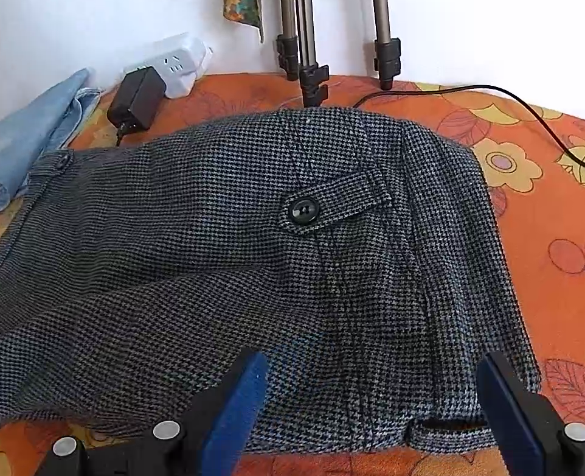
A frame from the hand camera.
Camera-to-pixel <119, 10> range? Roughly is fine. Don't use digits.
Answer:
Thirty-nine centimetres
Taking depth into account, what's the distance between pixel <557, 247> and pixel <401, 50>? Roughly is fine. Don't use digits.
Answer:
Twenty-four centimetres
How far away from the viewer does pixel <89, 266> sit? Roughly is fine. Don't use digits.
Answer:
Twenty-two centimetres
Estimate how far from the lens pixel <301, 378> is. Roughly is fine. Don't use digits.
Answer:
Fifteen centimetres
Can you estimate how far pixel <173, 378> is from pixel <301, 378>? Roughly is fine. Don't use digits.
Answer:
Five centimetres
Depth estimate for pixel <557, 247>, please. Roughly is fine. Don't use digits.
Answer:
Twenty centimetres
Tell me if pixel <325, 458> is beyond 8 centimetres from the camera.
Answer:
Yes
